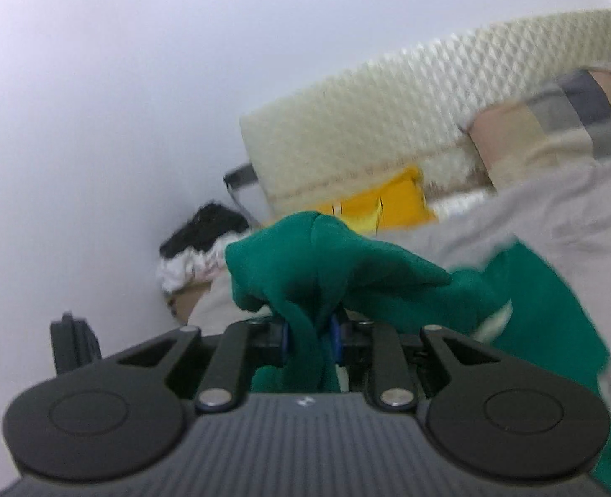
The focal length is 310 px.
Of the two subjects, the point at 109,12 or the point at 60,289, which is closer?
the point at 60,289

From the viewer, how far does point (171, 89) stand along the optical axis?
4.346 feet

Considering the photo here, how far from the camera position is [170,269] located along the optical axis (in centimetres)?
121.8

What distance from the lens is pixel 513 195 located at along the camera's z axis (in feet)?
2.095

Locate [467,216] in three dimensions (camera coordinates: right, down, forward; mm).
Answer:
(395, -75, 681)

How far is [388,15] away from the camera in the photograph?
916 millimetres

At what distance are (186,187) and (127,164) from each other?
1.198 feet

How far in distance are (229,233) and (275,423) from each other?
138.9 centimetres

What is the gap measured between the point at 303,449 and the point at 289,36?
137.4cm

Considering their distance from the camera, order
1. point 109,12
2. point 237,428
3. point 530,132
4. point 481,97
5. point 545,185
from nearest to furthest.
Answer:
1. point 237,428
2. point 545,185
3. point 530,132
4. point 481,97
5. point 109,12

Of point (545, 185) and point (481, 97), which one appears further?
point (481, 97)

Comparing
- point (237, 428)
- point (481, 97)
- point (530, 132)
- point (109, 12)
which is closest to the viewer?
point (237, 428)

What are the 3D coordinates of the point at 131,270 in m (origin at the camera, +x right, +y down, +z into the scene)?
(-0.765, 0.102, 1.209)

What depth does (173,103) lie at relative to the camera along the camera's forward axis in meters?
1.360

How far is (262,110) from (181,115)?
1.641 ft

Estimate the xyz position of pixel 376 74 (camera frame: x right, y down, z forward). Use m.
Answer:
(0.260, -0.630, 0.983)

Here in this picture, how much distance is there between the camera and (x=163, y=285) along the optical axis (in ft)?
4.178

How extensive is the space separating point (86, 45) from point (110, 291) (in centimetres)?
124.8

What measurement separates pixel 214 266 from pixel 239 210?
407 millimetres

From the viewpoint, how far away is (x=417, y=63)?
3.001ft

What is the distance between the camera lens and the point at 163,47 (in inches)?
48.55

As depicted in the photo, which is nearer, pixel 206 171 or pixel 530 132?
pixel 530 132

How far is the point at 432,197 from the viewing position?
1.066 m
